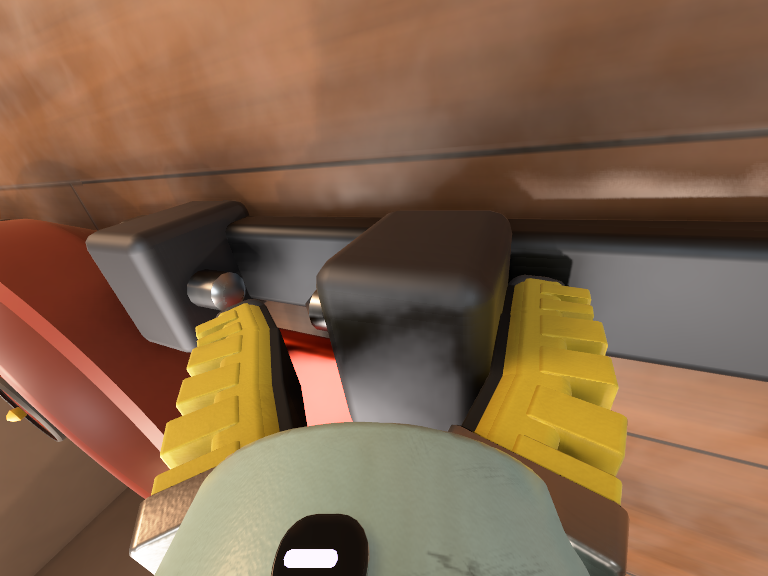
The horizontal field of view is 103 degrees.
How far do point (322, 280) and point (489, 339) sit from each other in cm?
4.6

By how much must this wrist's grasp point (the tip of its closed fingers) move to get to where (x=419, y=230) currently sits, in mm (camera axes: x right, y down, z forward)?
(10, -34, -20)

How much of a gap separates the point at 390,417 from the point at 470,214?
0.07 meters

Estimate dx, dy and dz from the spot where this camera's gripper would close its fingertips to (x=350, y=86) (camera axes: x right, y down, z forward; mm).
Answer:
(-16, -102, 13)

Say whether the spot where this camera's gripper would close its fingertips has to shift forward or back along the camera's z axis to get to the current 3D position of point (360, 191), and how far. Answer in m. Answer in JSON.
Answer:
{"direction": "forward", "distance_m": 0.036}

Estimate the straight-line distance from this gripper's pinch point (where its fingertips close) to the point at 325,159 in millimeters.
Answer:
92

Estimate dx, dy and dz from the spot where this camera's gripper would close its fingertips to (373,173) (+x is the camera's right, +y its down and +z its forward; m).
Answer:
(-0.007, -0.070, 0.028)

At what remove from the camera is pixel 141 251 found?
5.45 inches

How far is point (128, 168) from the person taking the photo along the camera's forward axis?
22.0 cm

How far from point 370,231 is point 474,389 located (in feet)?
0.19

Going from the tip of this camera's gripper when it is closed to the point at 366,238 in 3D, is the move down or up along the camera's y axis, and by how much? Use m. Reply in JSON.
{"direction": "up", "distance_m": 0.032}

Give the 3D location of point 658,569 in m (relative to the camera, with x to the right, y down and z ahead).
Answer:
(0.179, 0.183, 0.200)

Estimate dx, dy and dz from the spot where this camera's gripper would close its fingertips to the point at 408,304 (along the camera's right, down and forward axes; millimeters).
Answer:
(4, -12, -44)

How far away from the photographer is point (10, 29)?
0.20 metres

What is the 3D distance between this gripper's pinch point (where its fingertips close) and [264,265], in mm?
93

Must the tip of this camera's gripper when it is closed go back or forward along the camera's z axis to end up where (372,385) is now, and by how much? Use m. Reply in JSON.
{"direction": "back", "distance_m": 0.022}

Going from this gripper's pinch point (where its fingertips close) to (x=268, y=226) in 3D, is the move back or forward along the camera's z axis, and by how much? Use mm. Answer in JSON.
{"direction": "forward", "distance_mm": 45}

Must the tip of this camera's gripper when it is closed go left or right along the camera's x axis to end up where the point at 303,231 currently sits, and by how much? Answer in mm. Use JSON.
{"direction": "left", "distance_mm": 41}

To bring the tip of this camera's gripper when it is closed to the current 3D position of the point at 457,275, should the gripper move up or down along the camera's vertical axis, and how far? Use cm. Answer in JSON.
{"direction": "up", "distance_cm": 1.9}

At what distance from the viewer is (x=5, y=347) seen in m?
0.34
